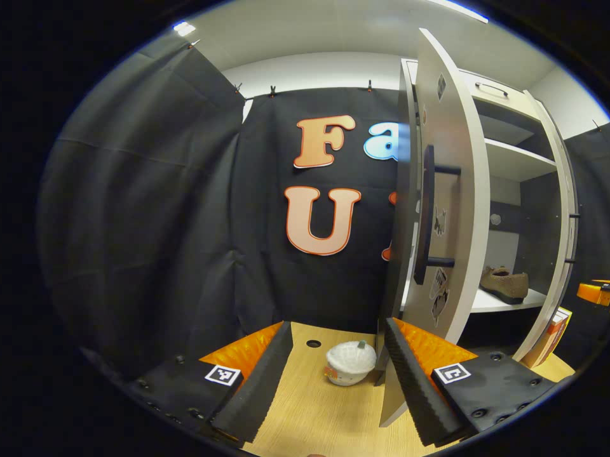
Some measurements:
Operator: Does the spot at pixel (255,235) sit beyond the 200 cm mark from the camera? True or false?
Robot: false
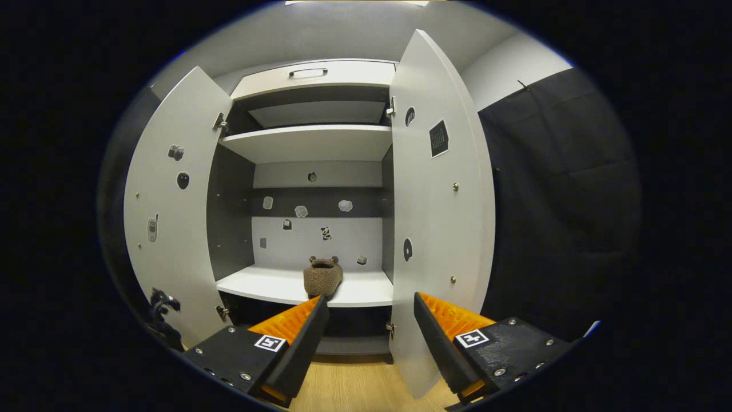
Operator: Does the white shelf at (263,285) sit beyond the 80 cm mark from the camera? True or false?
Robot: false
